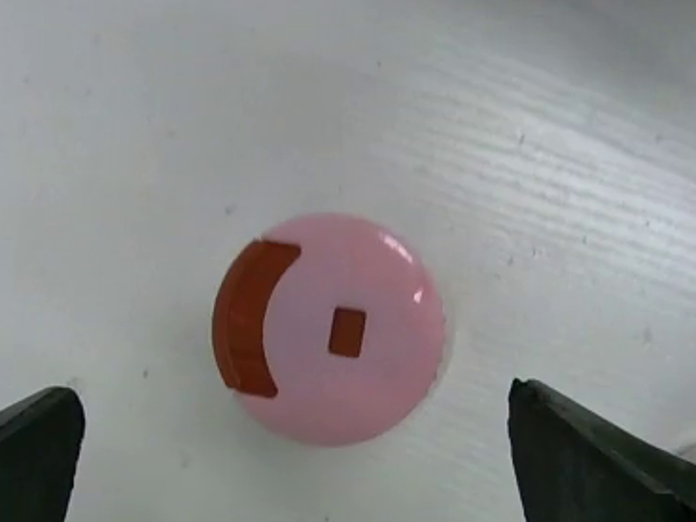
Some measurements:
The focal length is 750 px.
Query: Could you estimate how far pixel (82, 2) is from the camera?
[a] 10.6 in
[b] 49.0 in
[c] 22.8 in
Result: a
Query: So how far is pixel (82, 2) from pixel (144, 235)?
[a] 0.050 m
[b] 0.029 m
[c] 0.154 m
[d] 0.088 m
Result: d
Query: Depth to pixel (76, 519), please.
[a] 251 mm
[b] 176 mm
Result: a
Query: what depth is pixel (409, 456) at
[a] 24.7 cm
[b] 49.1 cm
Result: a
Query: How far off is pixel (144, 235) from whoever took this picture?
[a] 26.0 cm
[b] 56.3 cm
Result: a
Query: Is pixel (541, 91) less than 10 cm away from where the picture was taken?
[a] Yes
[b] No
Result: b
